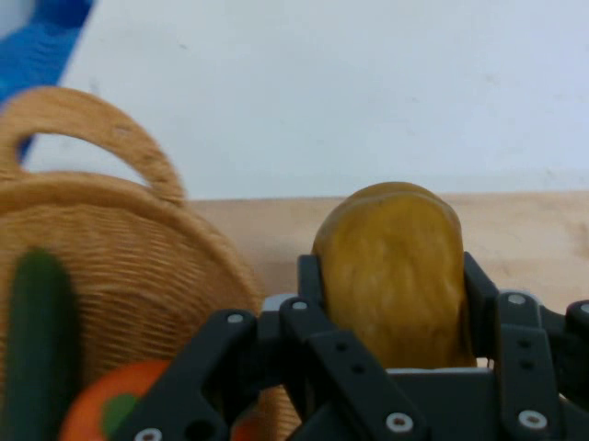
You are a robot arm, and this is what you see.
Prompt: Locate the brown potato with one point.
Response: x=394, y=265

